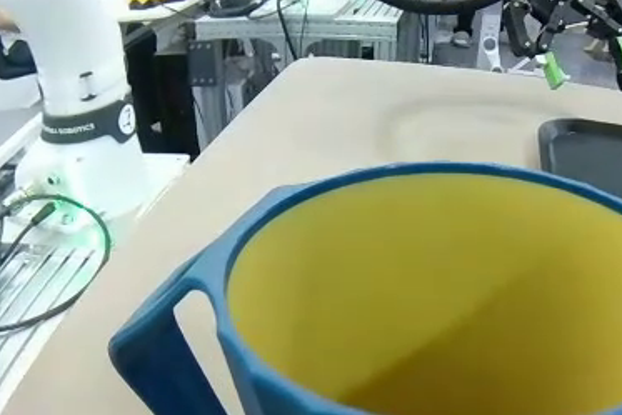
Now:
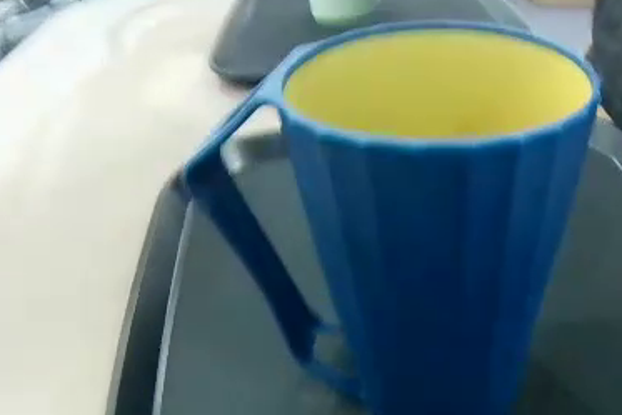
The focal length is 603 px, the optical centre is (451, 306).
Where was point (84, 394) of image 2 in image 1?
out of view
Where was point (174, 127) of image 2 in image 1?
hidden
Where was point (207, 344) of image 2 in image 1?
out of view
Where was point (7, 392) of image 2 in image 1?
out of view
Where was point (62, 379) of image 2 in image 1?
out of view
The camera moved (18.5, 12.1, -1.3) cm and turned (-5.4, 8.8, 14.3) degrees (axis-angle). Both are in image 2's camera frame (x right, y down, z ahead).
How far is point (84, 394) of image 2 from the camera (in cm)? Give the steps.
Same point in image 1: out of view, so can't triangulate
Depth ≈ 21.8 cm
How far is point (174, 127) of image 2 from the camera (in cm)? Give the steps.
Same point in image 1: hidden, so can't triangulate
Depth ≈ 38.3 cm
